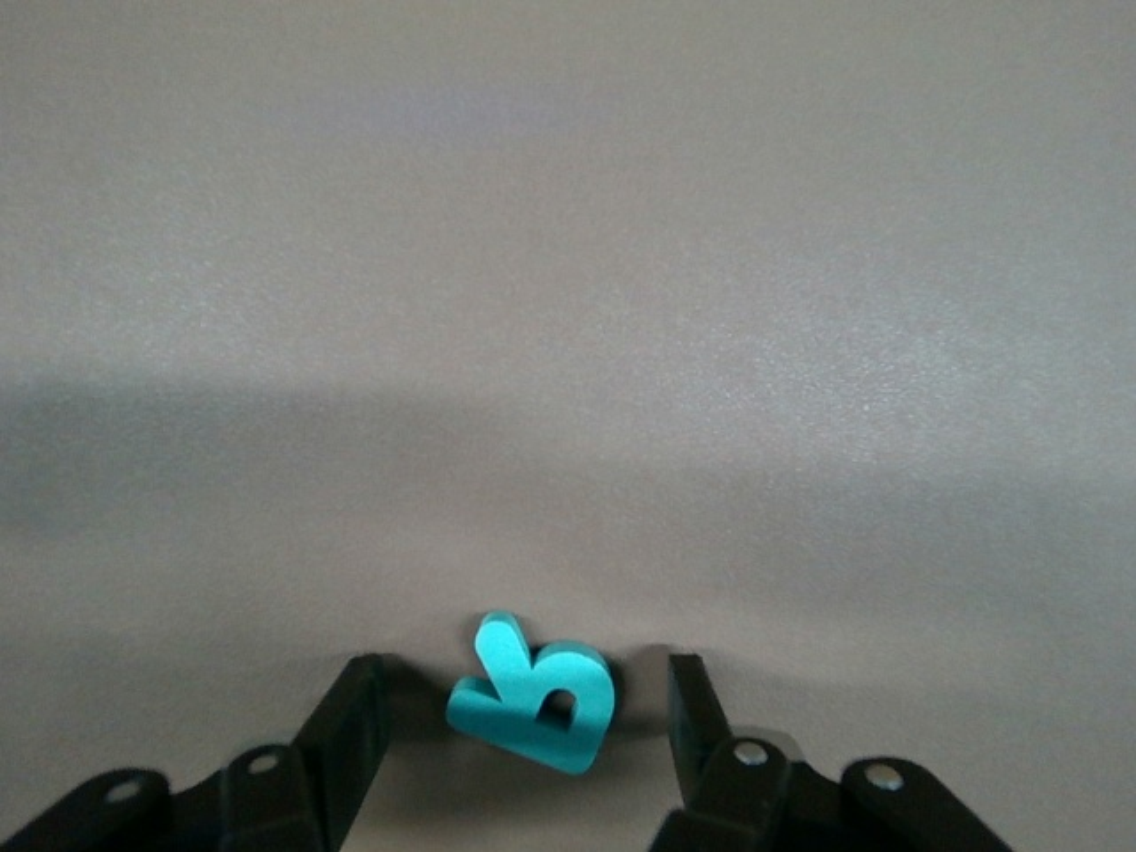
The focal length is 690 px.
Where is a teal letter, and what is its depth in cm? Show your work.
Pixel: (533, 693)
Edge pixels: (486, 674), (610, 723)
Apparent size = √((610 - 486)² + (723 - 674)²) = 133 px
True size ≈ 2.9 cm
Distance from the camera = focal length · true size / apparent size = 690 · 2.9 / 133 = 15.0 cm
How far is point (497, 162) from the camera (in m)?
0.154
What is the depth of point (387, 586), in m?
0.154
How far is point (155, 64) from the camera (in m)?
0.149
